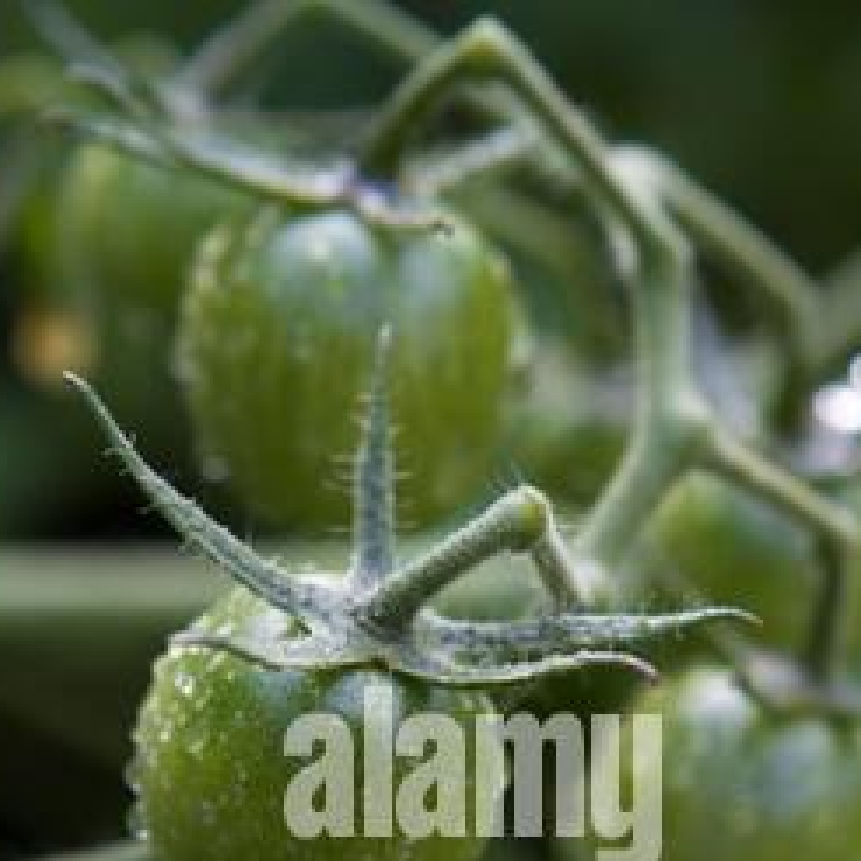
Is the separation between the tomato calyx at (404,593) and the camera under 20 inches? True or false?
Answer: true
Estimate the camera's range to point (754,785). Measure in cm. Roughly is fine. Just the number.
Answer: 38
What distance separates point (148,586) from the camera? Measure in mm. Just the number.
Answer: 453
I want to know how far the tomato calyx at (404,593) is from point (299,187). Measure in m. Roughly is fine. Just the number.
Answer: 0.08
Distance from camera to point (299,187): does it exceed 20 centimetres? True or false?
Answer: true
